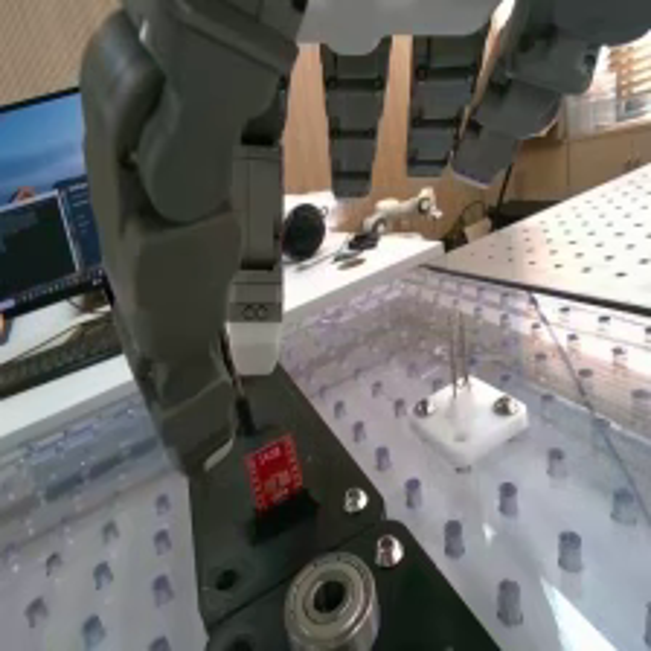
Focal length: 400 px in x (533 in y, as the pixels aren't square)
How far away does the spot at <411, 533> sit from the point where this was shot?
The spot at <411, 533> sits about 14.3 cm away.

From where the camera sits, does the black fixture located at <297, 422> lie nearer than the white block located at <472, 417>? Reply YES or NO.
NO.

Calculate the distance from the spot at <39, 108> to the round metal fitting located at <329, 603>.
It comes to 105.3 cm.

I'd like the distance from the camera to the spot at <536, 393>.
Estimated at 18.9 cm.

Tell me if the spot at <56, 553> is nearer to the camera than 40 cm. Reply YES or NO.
YES.

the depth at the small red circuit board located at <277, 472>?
It's about 15.4 cm away.

